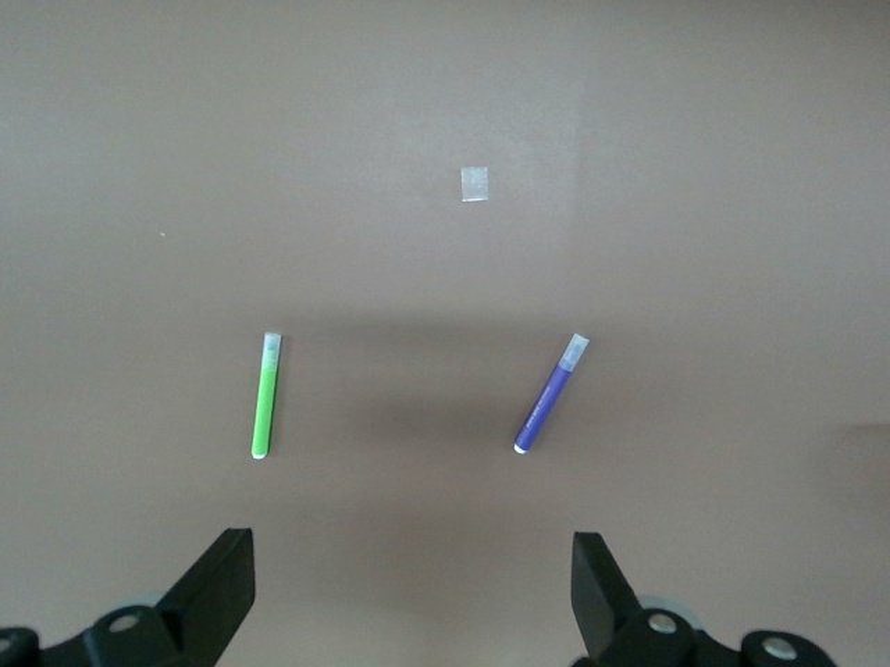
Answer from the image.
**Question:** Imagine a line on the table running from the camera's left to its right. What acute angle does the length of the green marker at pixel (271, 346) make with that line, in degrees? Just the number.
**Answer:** 79

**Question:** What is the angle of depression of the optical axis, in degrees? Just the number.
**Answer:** 77

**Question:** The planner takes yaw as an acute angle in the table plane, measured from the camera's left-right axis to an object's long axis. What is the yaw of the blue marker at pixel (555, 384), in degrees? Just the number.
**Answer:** 64

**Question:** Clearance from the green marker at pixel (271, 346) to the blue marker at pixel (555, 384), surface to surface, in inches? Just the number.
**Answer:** 10.0

